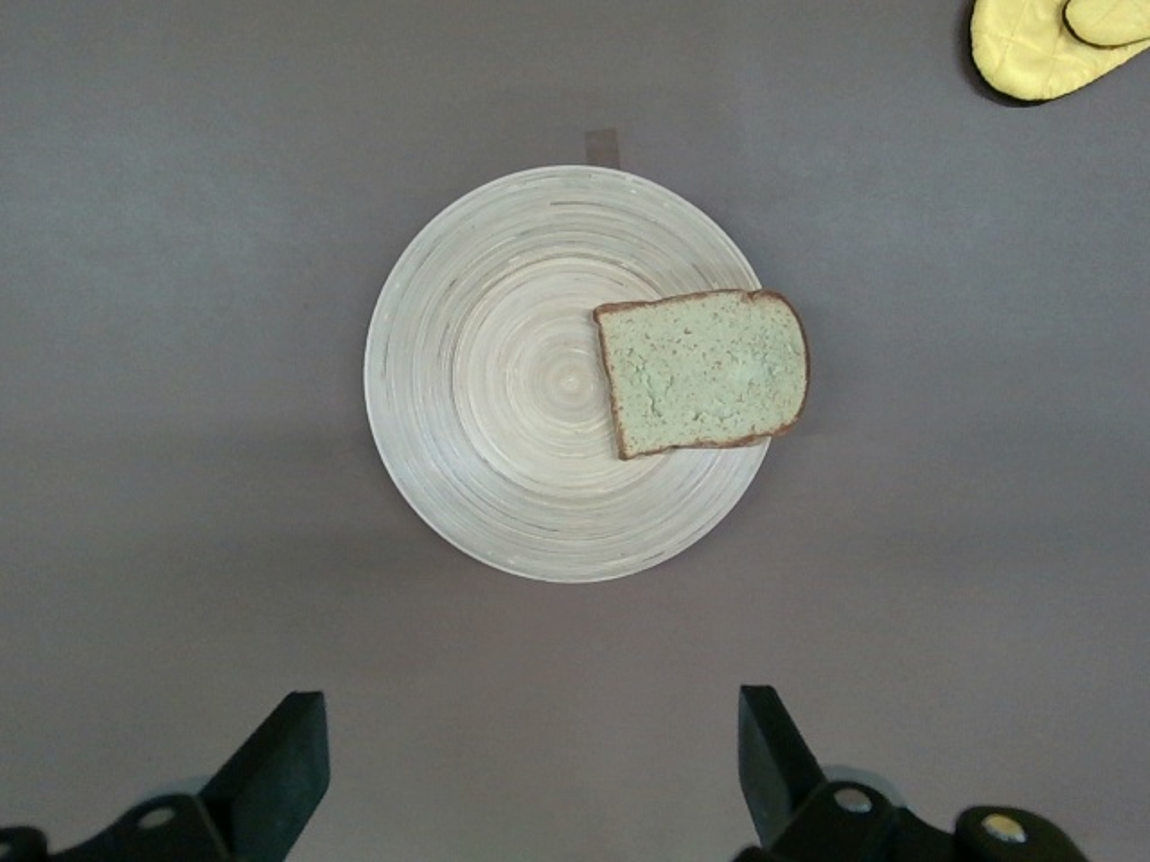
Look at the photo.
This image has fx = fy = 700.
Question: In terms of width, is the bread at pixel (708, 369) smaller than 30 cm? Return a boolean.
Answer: true

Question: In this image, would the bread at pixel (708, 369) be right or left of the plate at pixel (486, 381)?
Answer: right

